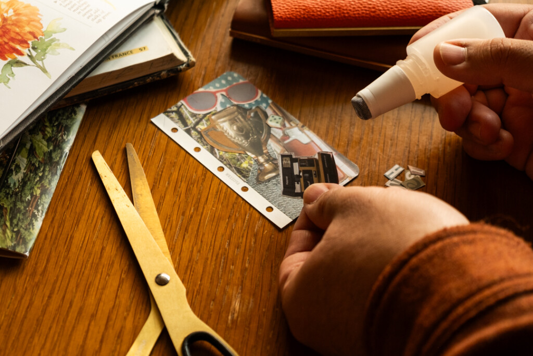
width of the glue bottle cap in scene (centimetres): 2.1
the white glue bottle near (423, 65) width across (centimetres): 3.8
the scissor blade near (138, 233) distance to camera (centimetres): 35.6
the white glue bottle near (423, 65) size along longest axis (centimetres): 10.5
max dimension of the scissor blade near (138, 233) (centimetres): 11.1
